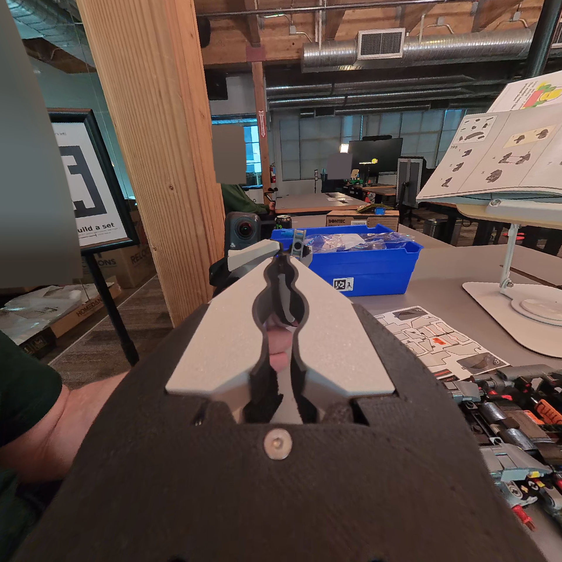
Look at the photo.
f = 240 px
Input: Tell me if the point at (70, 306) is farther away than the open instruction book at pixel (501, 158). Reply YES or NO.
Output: YES
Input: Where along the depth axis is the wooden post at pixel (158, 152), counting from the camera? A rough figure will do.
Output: about 527 millimeters
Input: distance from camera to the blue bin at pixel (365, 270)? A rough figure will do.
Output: about 450 millimeters
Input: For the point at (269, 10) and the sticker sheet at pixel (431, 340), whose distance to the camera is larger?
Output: the point at (269, 10)
